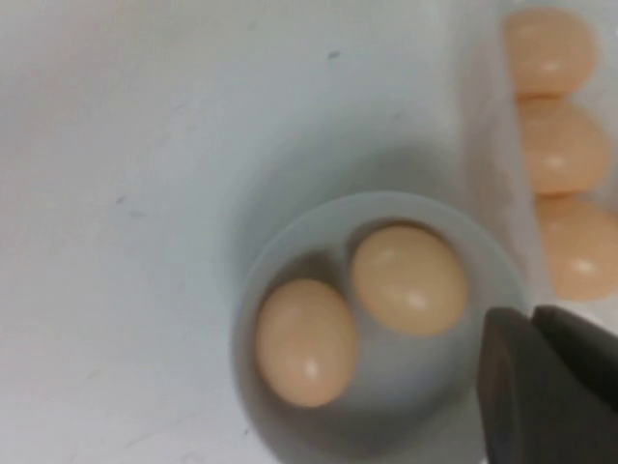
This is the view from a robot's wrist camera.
What depth does the camera see the bowl @ (290, 242) at?
[A] 0.26m
[B] 0.09m
[C] 0.18m
[D] 0.13m
Answer:
[A]
Farther one, the point at (146, 73) or the point at (403, 247)?
[A] the point at (146, 73)
[B] the point at (403, 247)
Answer:
[A]
Depth to the point at (118, 343), please.
[A] 0.29m
[B] 0.15m
[C] 0.56m
Answer:
[A]
Give an estimate of the distance between the bowl @ (290, 242) and the point at (135, 250).
[A] 0.02m
[B] 0.17m
[C] 0.05m
[D] 0.09m
Answer:
[D]
